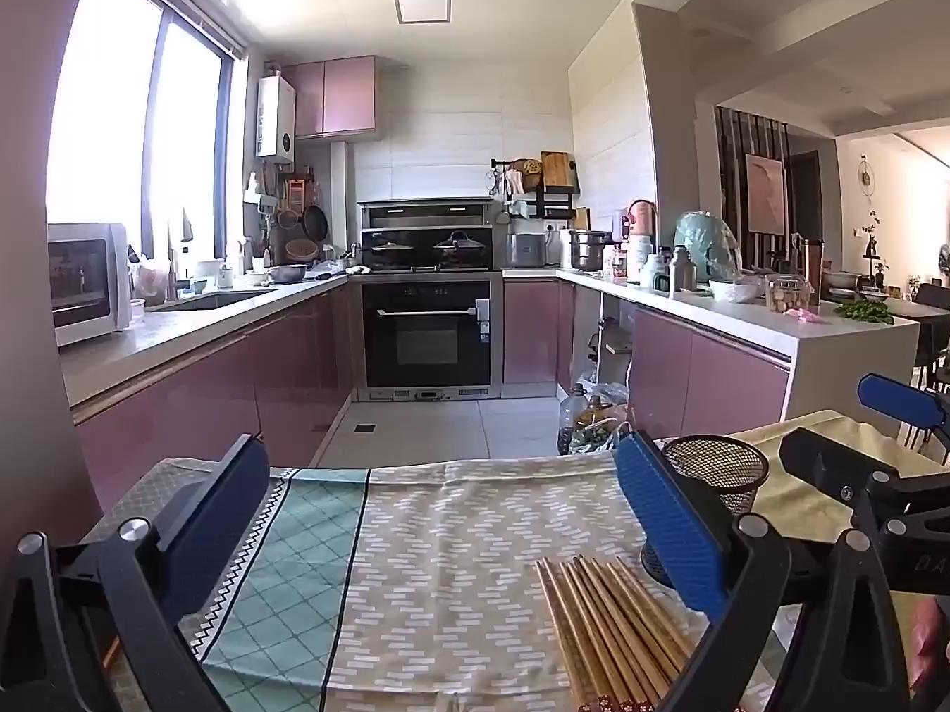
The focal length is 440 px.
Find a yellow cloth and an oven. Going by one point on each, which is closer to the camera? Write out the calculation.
Yellow cloth: at (789, 504), depth ≈ 29.9 cm
Oven: at (433, 342), depth ≈ 259.0 cm
Depths: 29.9 < 259.0
Closer: yellow cloth
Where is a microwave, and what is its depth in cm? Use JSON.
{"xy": [88, 269], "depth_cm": 68.2}
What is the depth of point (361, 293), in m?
2.519
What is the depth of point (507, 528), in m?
0.353
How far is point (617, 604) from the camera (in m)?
0.241
